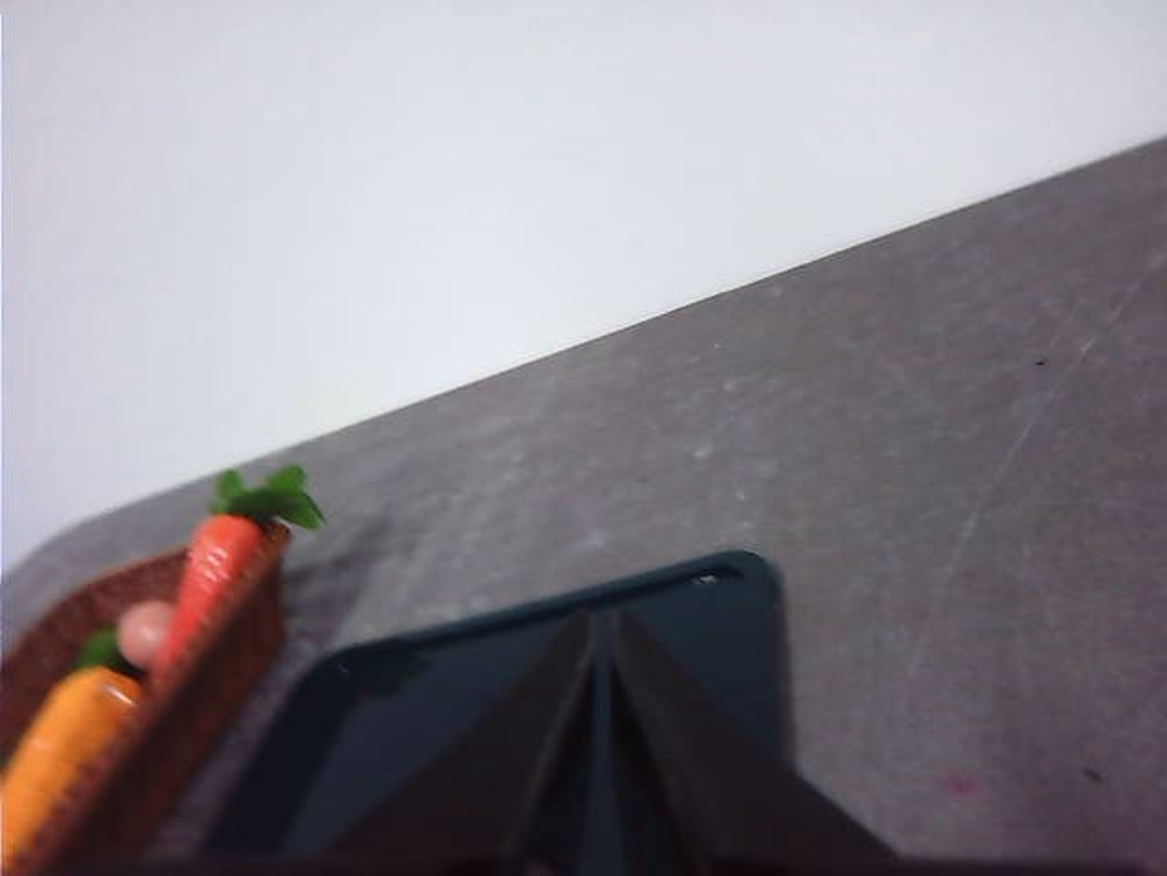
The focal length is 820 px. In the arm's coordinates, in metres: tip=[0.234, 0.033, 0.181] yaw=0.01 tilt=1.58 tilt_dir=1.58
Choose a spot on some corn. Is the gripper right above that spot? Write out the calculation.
Corn: pixel (53, 756)
Where the gripper would land: below the picture
Gap right in the picture ≈ -0.335 m
Gap up in the picture ≈ 0.216 m
Picture right, in the arm's axes = (cos(yaw), sin(yaw)) = (cos(0.01), sin(0.01)) = (1.000, 0.010)
Picture up, in the arm's axes = (-sin(yaw), cos(yaw)) = (-0.010, 1.000)
Move = gap right · picture right + gap up · picture up = -0.335 · (1.000, 0.010) + 0.216 · (-0.010, 1.000) = (-0.337, 0.213) m
Goal = tip + move = (0.234, 0.033) + (-0.337, 0.213) = (-0.103, 0.246) m
Distance to move = √((-0.337)² + 0.213²) = 0.399 m
Lined up (within 0.02 m)? 0.399 ≥ 0.02, so no
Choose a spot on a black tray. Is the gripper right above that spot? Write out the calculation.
Black tray: pixel (721, 604)
Where the gripper would land: below the picture
Gap right in the picture ≈ -0.008 m
Gap up in the picture ≈ 0.210 m
Picture right, in the arm's axes = (cos(yaw), sin(yaw)) = (cos(0.01), sin(0.01)) = (1.000, 0.010)
Picture up, in the arm's axes = (-sin(yaw), cos(yaw)) = (-0.010, 1.000)
Move = gap right · picture right + gap up · picture up = -0.008 · (1.000, 0.010) + 0.210 · (-0.010, 1.000) = (-0.010, 0.210) m
Goal = tip + move = (0.234, 0.033) + (-0.010, 0.210) = (0.224, 0.243) m
Distance to move = √((-0.010)² + 0.210²) = 0.210 m
Lined up (within 0.02 m)? 0.210 ≥ 0.02, so no
